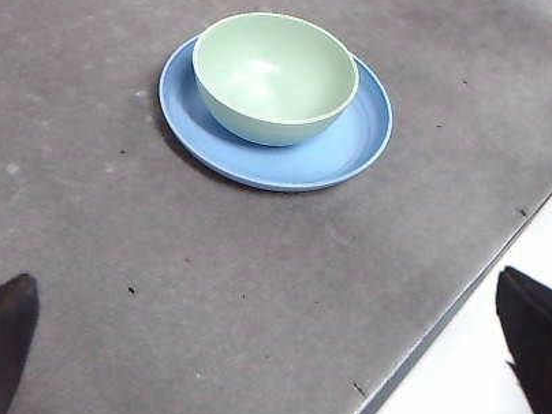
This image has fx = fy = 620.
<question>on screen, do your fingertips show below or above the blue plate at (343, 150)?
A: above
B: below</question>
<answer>B</answer>
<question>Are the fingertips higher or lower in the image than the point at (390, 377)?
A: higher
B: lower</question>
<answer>A</answer>
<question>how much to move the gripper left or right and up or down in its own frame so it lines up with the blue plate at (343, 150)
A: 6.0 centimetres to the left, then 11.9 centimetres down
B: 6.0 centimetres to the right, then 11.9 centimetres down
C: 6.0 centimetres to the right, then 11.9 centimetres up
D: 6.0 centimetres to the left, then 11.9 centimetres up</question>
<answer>B</answer>
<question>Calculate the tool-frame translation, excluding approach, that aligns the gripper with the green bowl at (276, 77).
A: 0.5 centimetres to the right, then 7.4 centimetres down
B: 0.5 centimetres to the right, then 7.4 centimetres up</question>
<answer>A</answer>
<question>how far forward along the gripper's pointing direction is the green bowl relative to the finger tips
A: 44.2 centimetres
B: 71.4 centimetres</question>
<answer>A</answer>
